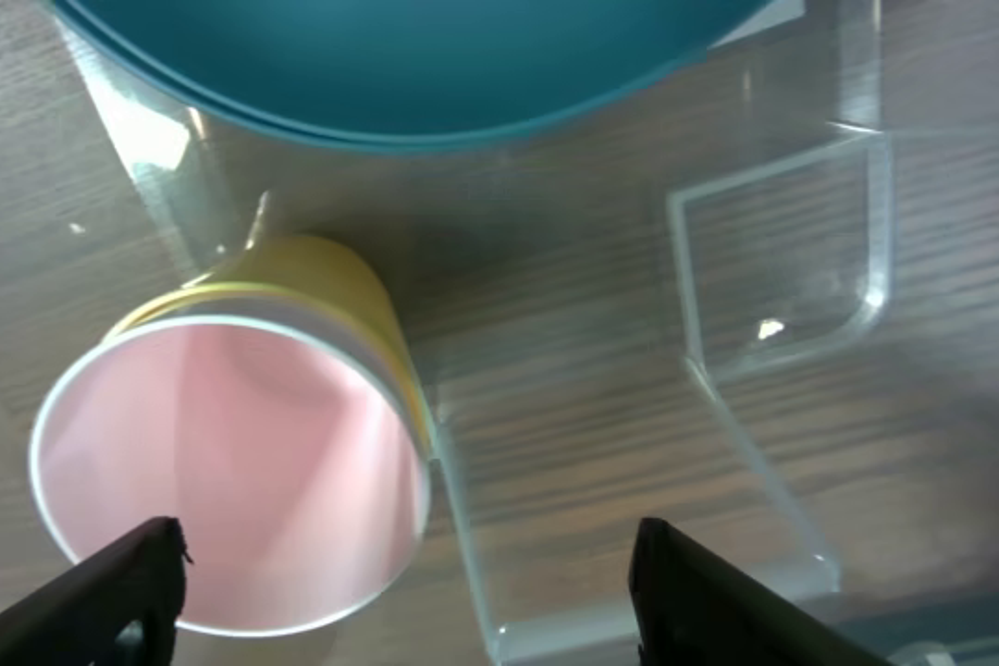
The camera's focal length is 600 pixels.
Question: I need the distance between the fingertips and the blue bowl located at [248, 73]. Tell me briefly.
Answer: That's about 5.0 inches.

